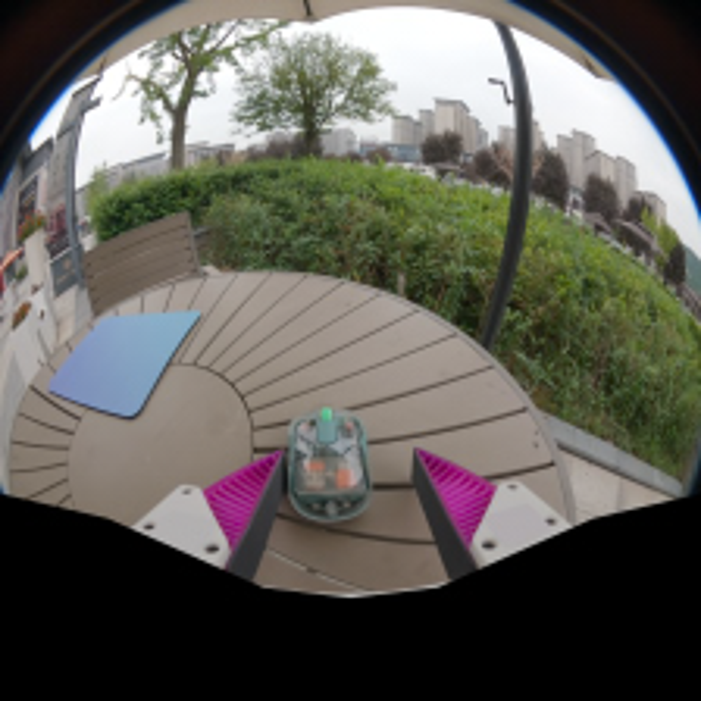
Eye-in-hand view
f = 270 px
> Straight-line distance, the spot at pixel column 195, row 148 to the spot at pixel column 467, row 258? Measure in metres.
about 5.330 m
> Could you estimate how far the spot at pixel column 467, row 258 is from the camera? Measure in metres.
about 1.283 m
> What's the z-distance of the spot at pixel column 195, row 148 from the camera? Measure in metres.
about 3.418 m
